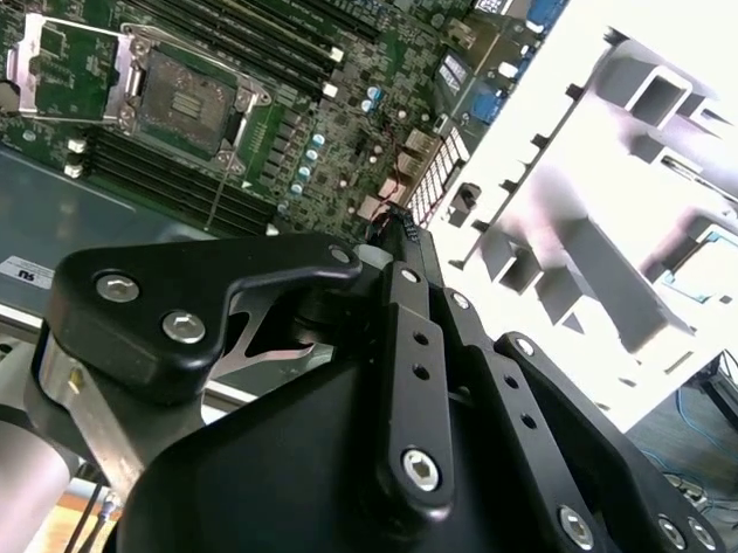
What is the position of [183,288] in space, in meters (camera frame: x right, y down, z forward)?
(-0.034, 0.002, 0.083)

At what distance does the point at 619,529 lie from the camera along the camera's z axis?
0.083 metres

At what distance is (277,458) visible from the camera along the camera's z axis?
0.214ft

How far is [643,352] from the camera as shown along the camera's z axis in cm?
26.4

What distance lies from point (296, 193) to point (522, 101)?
0.212 metres

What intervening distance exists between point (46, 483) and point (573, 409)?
1.459 feet

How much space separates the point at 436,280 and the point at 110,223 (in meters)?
0.284

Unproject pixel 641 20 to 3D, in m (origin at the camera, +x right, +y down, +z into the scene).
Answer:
(0.177, -0.167, 0.297)

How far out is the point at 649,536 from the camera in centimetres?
7.7

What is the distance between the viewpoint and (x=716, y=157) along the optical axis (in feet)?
1.121

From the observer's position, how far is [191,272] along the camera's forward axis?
88 millimetres

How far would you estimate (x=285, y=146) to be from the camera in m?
0.327

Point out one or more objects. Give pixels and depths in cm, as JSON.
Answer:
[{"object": "socket", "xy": [188, 103], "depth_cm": 31.7}]

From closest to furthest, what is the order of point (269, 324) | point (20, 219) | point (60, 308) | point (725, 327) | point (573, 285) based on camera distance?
point (60, 308), point (269, 324), point (20, 219), point (573, 285), point (725, 327)

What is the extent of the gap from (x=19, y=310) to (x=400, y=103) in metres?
0.254

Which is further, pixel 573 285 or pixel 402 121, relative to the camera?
pixel 573 285

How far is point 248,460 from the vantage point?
0.207 ft

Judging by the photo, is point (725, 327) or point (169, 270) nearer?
point (169, 270)
